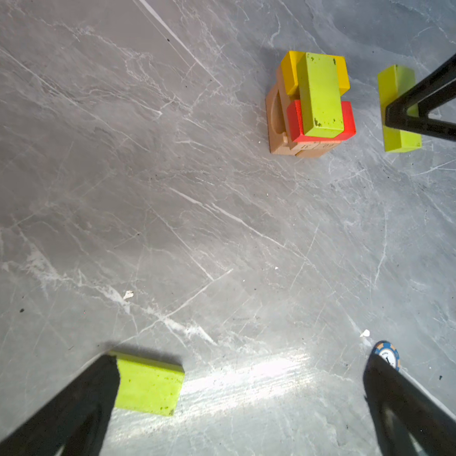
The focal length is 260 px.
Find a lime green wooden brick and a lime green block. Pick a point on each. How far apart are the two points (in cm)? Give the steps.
Lime green wooden brick: pixel (396, 79), depth ~ 19.9 cm
Lime green block: pixel (317, 65), depth ~ 20.9 cm
Difference in the image plane ~ 6.1 cm
Depth difference = 20.9 - 19.9 = 1.0 cm
Total distance = sqrt(difference in the image plane**2 + depth difference**2) = sqrt(6.1**2 + 1.0**2) = 6.2 cm
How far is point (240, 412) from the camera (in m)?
0.229
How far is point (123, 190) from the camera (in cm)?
21.8
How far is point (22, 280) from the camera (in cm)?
18.8
